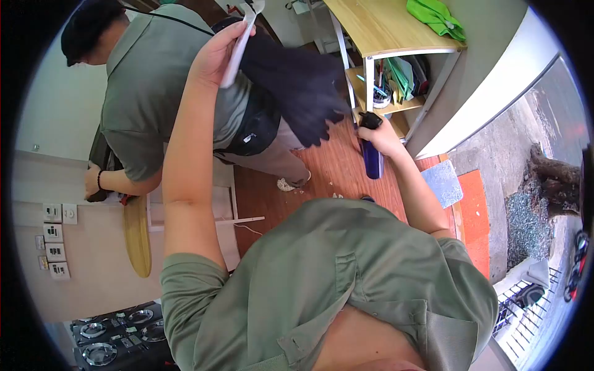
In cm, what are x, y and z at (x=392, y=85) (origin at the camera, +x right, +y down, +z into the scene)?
(31.6, -38.2, 55.2)

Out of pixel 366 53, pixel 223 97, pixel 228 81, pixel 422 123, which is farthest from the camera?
pixel 422 123

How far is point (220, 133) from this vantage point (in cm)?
49.2

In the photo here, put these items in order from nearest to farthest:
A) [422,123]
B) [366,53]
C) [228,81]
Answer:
[228,81] → [366,53] → [422,123]

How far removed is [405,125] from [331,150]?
545 millimetres

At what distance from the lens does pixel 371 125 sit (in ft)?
1.044

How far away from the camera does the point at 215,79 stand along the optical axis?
0.720 ft

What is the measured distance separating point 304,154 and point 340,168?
27.0 cm

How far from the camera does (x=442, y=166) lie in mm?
847

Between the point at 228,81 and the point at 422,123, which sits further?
the point at 422,123

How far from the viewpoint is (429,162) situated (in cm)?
107.5

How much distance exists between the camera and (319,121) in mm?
443

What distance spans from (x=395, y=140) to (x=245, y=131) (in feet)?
1.364

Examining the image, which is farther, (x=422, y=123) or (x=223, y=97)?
(x=422, y=123)

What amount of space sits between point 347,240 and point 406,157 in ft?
0.654

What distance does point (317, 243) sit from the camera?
0.247 metres

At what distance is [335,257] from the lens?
0.754ft

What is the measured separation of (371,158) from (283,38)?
1591 millimetres

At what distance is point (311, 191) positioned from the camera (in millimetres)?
1317

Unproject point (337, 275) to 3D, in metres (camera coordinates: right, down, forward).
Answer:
(0.039, 0.099, 0.208)

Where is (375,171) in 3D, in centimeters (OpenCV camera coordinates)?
(17.7, -5.0, 45.4)

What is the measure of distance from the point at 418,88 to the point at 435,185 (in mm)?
550
